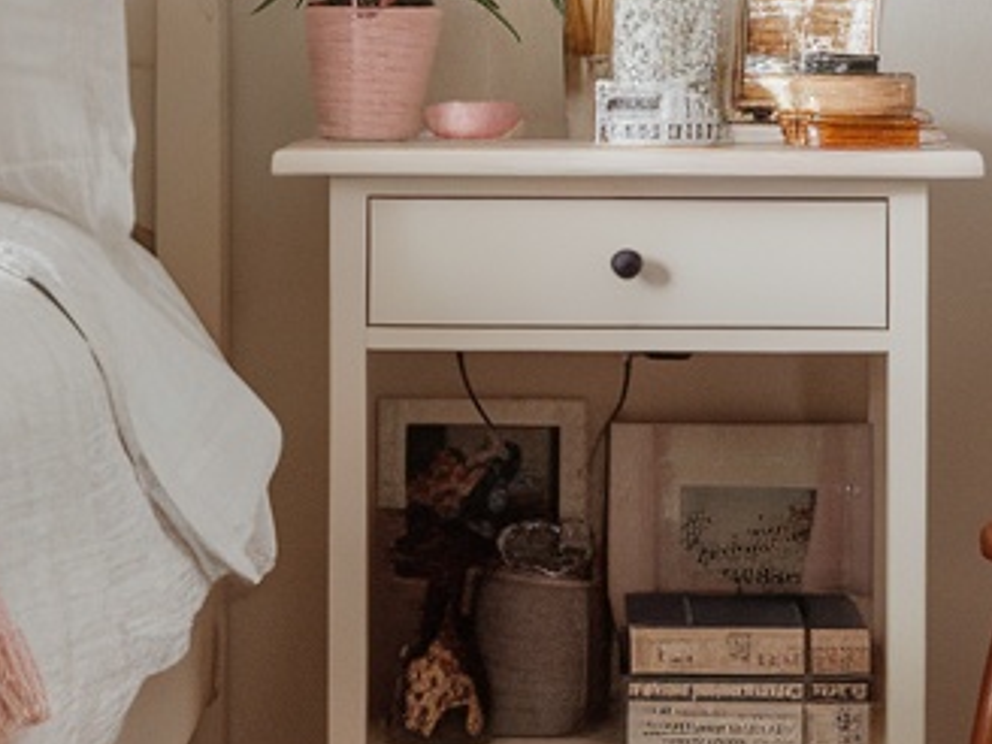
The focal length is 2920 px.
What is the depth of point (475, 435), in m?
2.861
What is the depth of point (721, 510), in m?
2.787
